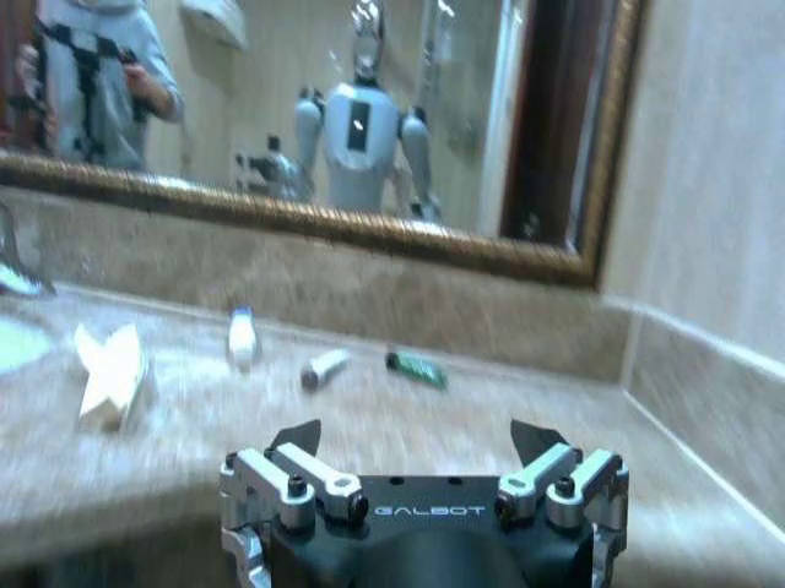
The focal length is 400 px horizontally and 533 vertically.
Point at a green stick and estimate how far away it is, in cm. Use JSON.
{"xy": [417, 369], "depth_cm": 64.4}
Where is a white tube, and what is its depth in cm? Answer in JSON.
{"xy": [324, 368], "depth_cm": 58.4}
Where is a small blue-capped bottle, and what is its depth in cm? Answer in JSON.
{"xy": [242, 337], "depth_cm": 58.3}
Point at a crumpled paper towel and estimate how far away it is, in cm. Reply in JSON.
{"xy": [113, 377], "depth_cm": 44.3}
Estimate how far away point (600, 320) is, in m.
0.728
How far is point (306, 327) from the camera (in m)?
0.750
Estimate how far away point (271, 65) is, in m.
2.958
